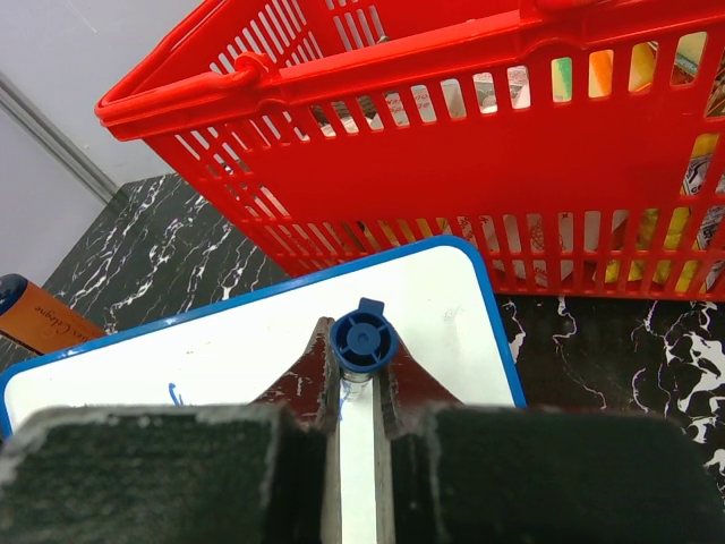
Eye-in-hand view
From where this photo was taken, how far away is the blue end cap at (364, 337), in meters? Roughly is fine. 0.10 meters.
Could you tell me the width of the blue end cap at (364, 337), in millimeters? 15 millimeters.
